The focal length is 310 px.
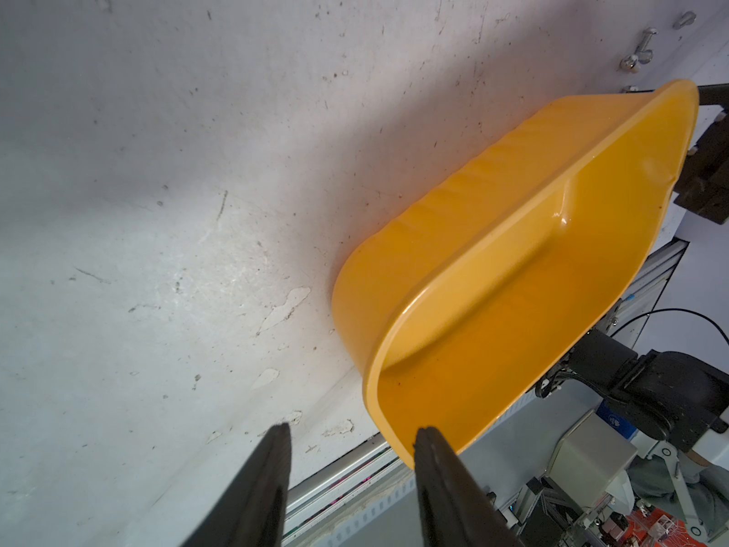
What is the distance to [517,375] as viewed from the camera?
23.8cm

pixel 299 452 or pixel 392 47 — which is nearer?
pixel 392 47

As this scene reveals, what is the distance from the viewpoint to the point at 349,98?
0.457ft

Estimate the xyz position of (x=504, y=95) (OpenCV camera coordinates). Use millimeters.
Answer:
(84, -101, 186)

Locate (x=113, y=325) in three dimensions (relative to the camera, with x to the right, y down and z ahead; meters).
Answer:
(-0.108, 0.021, 0.130)

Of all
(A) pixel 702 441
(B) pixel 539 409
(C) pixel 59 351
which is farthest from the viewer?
(B) pixel 539 409

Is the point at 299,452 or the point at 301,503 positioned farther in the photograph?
the point at 301,503

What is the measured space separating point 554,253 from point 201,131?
286 millimetres

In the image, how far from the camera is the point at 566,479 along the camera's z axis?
0.741m

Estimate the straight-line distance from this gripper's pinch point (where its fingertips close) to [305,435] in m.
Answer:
0.157

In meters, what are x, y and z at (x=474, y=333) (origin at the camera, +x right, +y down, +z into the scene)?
(0.093, 0.048, 0.265)

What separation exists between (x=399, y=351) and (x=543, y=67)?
0.665 ft

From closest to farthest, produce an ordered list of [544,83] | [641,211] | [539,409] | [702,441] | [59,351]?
[59,351], [544,83], [641,211], [702,441], [539,409]

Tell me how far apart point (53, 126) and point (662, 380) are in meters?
0.506

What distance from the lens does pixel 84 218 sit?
10.9 centimetres

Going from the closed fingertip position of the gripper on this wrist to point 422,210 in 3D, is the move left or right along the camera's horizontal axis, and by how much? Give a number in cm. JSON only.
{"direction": "right", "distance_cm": 3.3}

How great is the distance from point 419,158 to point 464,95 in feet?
0.133

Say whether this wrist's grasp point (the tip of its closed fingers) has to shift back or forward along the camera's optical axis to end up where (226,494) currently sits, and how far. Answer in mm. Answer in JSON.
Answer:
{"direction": "back", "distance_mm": 28}

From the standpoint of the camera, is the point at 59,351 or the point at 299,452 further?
the point at 299,452

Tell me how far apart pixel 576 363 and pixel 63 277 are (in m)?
0.498

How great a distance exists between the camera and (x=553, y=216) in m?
0.272

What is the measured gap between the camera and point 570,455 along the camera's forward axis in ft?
2.264

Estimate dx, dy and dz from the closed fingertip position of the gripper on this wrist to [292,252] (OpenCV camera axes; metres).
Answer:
(-0.036, -0.060, 0.063)

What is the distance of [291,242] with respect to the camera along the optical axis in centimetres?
15.6

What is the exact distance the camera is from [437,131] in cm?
17.2

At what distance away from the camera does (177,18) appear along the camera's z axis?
99mm

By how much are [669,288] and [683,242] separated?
9.8 cm
